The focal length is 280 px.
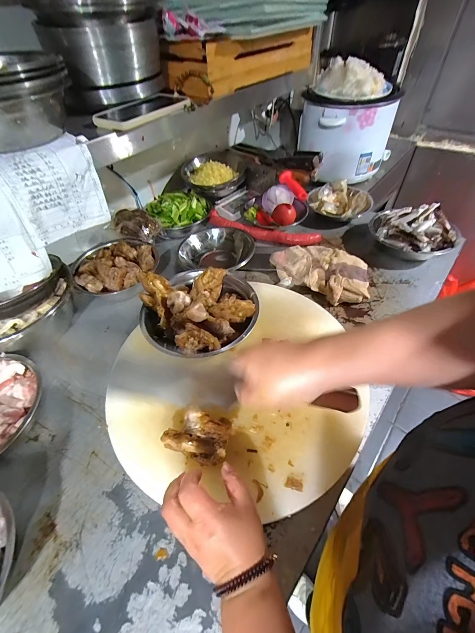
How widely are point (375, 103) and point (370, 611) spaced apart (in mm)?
1054

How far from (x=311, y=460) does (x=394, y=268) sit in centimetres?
52.8

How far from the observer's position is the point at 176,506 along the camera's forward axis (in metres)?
0.286

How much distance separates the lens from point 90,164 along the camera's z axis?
412mm

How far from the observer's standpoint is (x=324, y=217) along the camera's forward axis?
0.816 metres

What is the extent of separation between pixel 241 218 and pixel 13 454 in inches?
28.69

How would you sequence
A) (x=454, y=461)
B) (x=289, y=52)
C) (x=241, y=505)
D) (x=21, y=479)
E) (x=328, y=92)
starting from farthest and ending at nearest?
(x=328, y=92) > (x=289, y=52) > (x=21, y=479) > (x=241, y=505) > (x=454, y=461)

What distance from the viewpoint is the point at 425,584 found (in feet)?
0.525

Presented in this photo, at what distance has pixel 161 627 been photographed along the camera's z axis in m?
0.312

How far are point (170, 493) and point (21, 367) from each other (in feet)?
1.174

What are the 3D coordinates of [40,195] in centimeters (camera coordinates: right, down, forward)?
(-26.3, -16.2, 37.0)

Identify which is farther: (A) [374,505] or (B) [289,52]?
(B) [289,52]

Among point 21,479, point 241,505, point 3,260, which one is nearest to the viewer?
point 241,505

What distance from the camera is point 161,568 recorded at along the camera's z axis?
1.118 feet

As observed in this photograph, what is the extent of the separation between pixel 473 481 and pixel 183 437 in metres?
0.294

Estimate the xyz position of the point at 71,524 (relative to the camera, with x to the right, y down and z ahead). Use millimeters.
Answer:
(-226, 283, 376)

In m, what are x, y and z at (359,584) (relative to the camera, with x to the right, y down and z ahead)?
(0.093, 0.204, 0.211)

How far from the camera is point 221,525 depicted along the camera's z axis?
0.267 m

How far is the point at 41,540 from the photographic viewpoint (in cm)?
36.7

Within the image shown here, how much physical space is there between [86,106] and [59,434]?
1.848 feet

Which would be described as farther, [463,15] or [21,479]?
[463,15]

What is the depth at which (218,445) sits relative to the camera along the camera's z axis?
35.9cm

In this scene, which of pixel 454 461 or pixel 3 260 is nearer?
pixel 454 461
